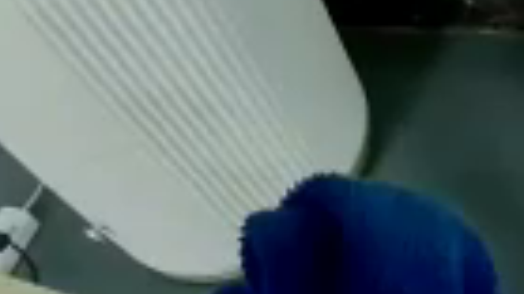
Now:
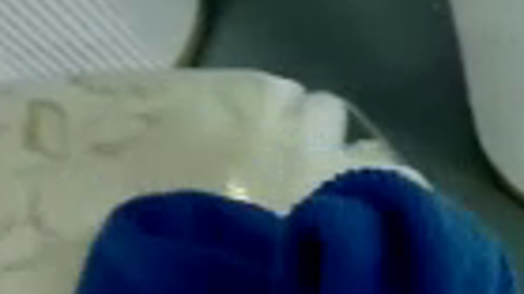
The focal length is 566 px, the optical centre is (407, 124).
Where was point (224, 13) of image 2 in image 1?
[389, 140]
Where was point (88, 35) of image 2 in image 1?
[259, 157]
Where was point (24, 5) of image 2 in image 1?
[201, 122]
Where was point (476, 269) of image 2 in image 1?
on the gripper
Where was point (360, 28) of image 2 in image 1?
out of view
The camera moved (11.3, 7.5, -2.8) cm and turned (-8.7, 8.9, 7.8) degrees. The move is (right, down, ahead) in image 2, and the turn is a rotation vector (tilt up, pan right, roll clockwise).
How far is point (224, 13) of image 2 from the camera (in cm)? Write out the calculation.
Same point in image 1: (389, 140)
Lens distortion: too large to triangulate
Depth ≈ 77.9 cm
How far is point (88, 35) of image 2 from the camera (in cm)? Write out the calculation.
Same point in image 1: (259, 157)
Lens distortion: too large to triangulate
Depth ≈ 58.9 cm
